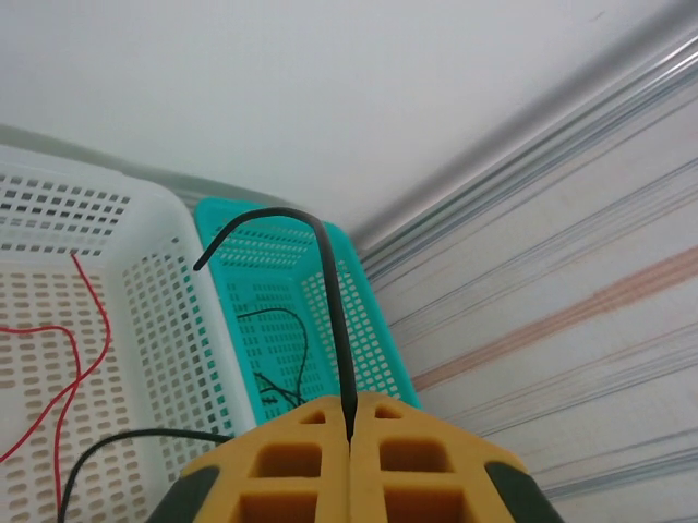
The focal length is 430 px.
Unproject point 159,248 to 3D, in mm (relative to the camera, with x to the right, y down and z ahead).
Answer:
(-179, -9, 410)

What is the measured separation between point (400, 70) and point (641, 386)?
0.54m

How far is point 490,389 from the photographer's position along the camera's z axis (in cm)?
71.1

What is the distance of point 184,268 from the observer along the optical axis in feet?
1.31

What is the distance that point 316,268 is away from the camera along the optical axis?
637mm

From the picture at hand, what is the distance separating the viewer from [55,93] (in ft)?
1.20

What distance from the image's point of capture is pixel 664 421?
0.57 m

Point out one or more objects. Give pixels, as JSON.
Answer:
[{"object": "black cable", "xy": [333, 316]}]

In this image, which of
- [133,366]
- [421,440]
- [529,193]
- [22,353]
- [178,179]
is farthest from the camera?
[529,193]

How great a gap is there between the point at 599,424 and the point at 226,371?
56.0 centimetres

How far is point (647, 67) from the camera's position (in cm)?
59.2

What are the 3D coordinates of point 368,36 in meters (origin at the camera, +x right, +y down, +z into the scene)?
(0.024, -0.229, 0.436)

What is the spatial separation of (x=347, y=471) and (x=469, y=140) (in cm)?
72.5

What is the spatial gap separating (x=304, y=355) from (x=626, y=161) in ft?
1.78

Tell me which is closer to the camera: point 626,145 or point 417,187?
point 626,145

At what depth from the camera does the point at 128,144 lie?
1.460 feet

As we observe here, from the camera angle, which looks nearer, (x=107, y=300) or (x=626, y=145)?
(x=107, y=300)

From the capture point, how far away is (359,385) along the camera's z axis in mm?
580
